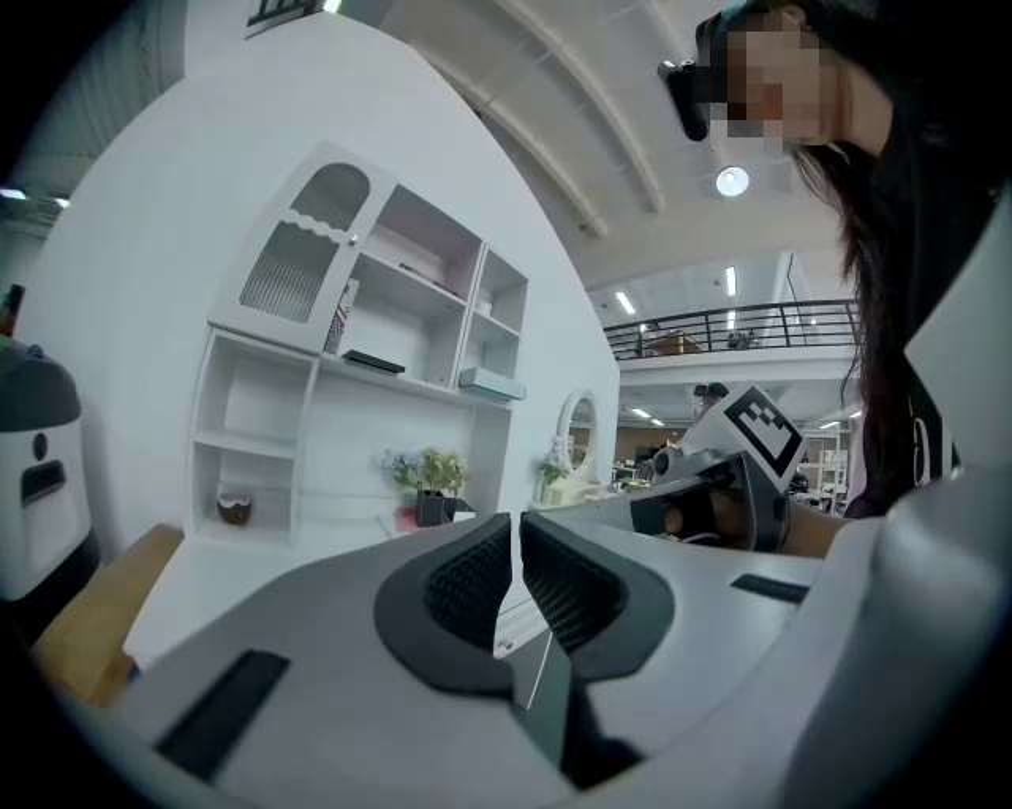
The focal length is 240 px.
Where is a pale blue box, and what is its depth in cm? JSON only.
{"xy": [494, 384], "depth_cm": 80.9}
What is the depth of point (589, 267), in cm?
490.2
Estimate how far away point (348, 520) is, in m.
0.704
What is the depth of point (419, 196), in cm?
65.9
